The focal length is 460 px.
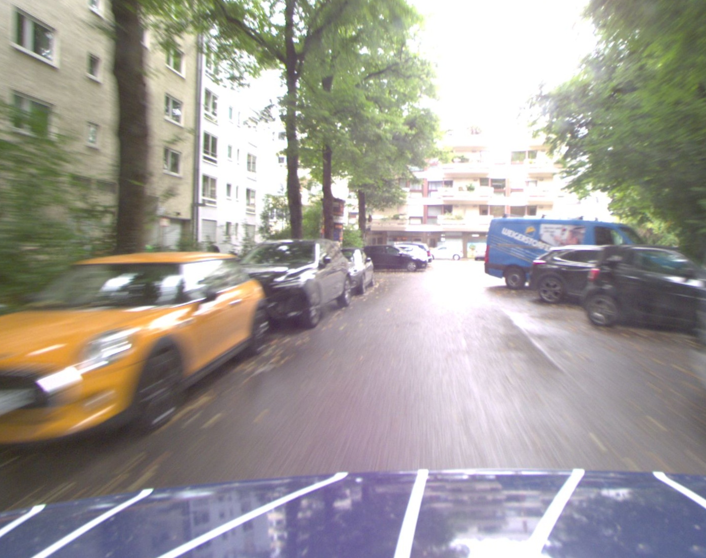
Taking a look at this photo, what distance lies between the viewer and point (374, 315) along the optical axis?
10.6m

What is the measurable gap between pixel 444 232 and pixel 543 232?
113 ft

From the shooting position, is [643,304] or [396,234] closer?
[643,304]

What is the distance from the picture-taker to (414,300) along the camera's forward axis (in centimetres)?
1306

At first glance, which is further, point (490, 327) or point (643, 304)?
point (490, 327)

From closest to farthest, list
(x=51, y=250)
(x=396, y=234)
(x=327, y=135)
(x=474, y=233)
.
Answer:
(x=51, y=250) < (x=327, y=135) < (x=396, y=234) < (x=474, y=233)

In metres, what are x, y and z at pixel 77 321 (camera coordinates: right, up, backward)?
(-2.43, -0.35, -4.66)

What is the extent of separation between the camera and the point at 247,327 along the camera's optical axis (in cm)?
623

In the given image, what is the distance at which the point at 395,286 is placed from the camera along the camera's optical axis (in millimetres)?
17332

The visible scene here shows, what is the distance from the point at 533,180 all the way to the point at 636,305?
39.6 m

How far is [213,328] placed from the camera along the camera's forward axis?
5.29 metres

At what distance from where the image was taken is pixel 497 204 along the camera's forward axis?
48.7m

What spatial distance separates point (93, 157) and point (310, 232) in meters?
13.3

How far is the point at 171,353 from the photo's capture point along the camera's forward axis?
4.42 meters

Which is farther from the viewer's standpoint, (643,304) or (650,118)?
(650,118)

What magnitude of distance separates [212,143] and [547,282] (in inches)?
960

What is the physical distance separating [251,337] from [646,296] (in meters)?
6.30

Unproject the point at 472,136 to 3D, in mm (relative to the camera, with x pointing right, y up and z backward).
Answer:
(11867, 14025, -42905)

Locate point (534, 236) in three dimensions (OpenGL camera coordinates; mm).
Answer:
(5630, 1298, -13421)

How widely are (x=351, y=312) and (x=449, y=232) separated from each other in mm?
36961

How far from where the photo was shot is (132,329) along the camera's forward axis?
4.41 metres

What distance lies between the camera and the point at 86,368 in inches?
150

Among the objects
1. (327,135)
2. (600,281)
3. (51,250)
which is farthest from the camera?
(327,135)
